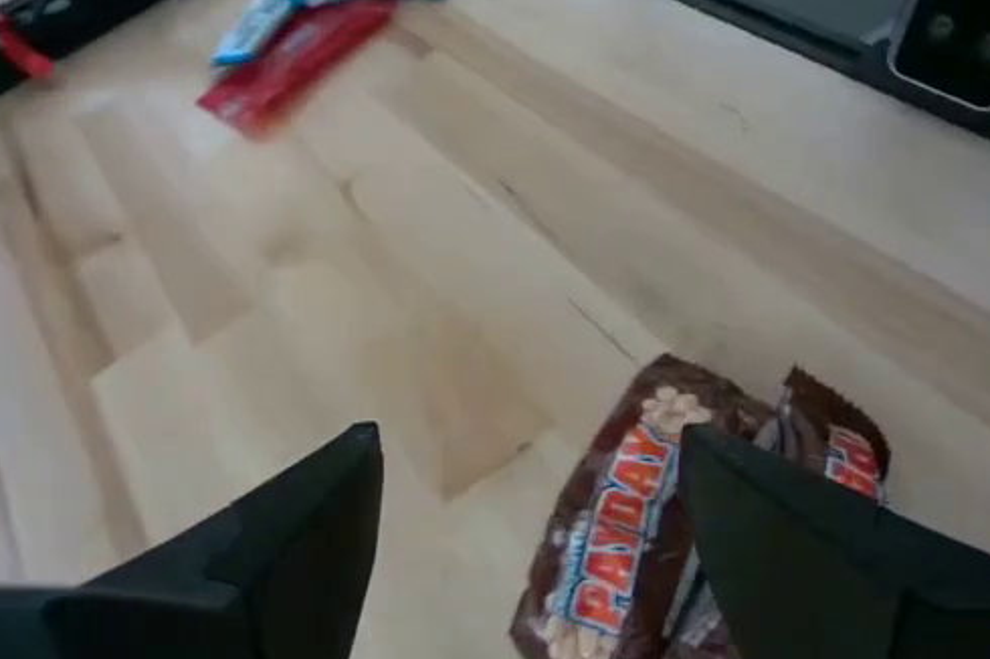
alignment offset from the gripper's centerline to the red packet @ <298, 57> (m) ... 0.106 left / 0.076 up
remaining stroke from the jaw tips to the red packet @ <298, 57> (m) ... 0.281
